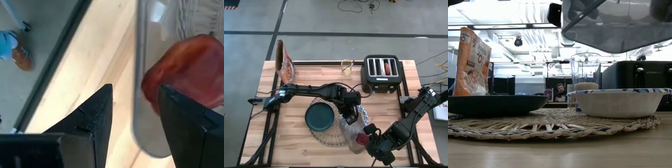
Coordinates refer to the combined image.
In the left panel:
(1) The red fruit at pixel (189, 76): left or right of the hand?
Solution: right
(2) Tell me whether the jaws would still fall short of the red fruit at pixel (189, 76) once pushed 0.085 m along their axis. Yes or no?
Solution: no
